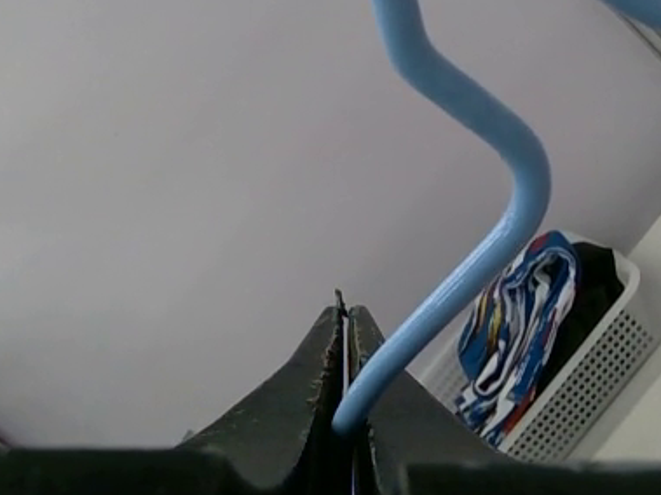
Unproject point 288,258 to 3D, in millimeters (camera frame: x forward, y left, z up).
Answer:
(938, 56, -15)

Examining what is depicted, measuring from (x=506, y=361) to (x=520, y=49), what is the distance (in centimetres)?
43.8

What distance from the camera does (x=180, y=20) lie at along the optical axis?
2.768 ft

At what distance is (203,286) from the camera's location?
0.927 metres

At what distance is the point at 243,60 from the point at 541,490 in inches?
34.62

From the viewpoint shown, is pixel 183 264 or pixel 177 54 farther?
pixel 183 264

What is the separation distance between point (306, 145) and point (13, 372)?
0.484 metres

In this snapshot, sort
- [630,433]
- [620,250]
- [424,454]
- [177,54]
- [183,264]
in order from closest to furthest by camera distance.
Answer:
1. [424,454]
2. [630,433]
3. [177,54]
4. [183,264]
5. [620,250]

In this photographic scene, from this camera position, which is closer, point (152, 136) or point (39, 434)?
point (152, 136)

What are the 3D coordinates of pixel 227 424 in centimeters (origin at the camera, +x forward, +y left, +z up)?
(8.5, 1.2, -2.1)

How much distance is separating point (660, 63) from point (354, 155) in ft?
1.547

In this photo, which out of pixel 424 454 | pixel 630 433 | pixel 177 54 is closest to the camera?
pixel 424 454

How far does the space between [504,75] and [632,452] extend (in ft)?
1.663

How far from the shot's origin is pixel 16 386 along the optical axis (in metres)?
0.917

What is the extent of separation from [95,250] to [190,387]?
22.9cm

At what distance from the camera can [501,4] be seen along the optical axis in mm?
903

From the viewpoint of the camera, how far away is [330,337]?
12.1 cm

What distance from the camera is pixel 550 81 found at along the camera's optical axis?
940mm

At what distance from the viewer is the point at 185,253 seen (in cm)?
91.3

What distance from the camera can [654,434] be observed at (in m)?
0.728

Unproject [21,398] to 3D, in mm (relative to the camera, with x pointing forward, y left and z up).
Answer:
(922, 406, -198)

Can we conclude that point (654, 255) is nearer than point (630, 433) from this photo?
No

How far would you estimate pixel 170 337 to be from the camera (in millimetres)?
936
